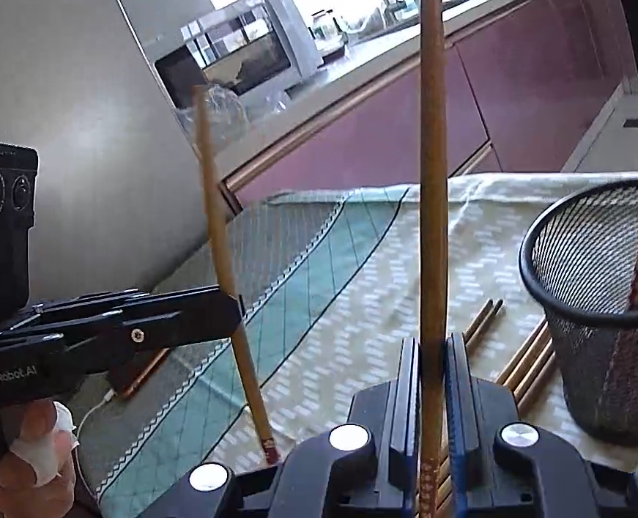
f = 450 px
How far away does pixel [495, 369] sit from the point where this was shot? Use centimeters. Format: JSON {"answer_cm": 24.4}
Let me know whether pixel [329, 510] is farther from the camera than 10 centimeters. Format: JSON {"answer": false}
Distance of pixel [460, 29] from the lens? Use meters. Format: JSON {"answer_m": 1.050}
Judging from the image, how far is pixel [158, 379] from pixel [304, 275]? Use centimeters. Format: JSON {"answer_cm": 18.7}
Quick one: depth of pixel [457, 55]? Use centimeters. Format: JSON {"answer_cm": 105.0}
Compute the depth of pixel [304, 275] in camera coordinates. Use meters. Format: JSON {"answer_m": 0.444}
